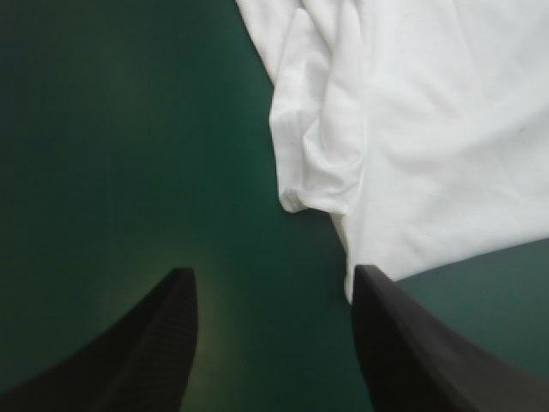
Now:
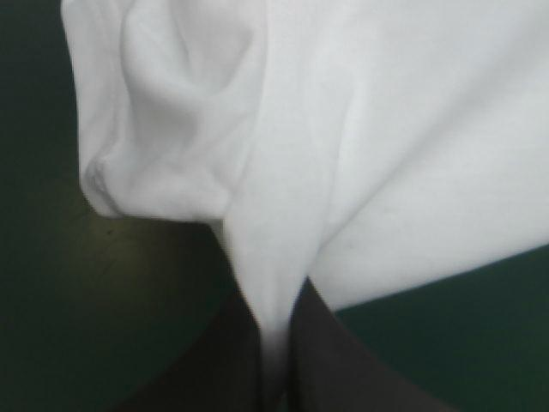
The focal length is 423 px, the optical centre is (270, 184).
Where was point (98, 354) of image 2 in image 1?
[239, 318]
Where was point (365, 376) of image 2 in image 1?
on the gripper
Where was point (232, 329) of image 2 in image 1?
on the gripper
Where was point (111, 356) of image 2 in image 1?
[246, 321]
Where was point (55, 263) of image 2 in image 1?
[223, 254]
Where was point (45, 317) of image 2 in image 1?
[212, 289]
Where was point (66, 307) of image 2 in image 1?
[225, 284]
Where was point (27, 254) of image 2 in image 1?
[209, 247]
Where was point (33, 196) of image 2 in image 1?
[219, 213]
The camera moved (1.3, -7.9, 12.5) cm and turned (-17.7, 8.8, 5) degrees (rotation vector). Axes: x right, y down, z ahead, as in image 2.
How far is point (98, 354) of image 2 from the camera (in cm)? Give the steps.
Same point in image 1: (239, 318)
Lens distortion: small
Corrected for the turn = (239, 318) rotated by (17.7, -8.8, -5) degrees = (181, 189)
Disparity in y = 189 − 354 = -165 px
Pixels from centre = 189 − 184 = 5 px
Depth = (focal length × move down − pixels from centre × move ahead) ÷ disparity = (423 × (-7.9) − 5 × 12.5) ÷ (-165) = (-3341.7 − 62.5) ÷ (-165) = -3404.2 ÷ (-165) = 20.6 cm
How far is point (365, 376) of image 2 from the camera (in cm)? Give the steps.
Same point in image 1: it moves with the camera, so can't triangulate
Estimated depth ≈ 6.7 cm
